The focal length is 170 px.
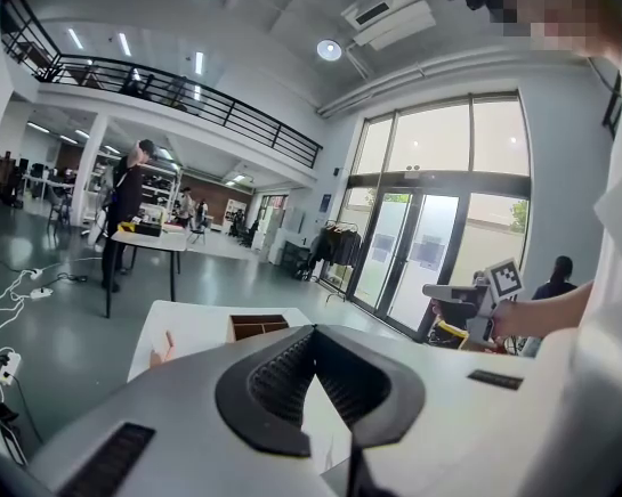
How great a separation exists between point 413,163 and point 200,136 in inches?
168.37

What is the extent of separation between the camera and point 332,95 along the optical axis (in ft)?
13.48

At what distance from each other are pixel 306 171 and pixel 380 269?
302.2 centimetres

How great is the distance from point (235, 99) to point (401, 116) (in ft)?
12.44

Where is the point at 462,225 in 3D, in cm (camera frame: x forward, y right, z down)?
(203.7, 222.0, -32.1)

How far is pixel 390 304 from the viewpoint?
2779mm

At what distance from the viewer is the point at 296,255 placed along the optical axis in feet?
13.67

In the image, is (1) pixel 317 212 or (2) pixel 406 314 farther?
(1) pixel 317 212

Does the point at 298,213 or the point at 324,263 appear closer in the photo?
the point at 324,263

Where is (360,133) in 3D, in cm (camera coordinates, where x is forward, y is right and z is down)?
(375.2, 124.1, -288.0)

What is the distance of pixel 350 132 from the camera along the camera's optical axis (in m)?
3.72

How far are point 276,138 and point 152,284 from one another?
13.315 ft

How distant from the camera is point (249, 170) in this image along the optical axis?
4.90 m

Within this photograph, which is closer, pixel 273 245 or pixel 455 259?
pixel 455 259

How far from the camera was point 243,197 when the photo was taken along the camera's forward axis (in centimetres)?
643.2

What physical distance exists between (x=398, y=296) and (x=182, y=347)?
3.01 m

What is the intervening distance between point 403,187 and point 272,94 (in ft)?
13.00

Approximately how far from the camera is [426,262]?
7.971 ft

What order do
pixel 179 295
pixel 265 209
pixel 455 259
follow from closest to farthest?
pixel 179 295 → pixel 455 259 → pixel 265 209

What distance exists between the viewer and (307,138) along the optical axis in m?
4.15

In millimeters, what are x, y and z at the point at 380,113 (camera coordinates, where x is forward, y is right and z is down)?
(3353, 1704, -3279)

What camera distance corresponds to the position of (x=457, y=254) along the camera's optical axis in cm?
206.0

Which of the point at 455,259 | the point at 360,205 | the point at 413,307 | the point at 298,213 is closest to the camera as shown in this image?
the point at 455,259
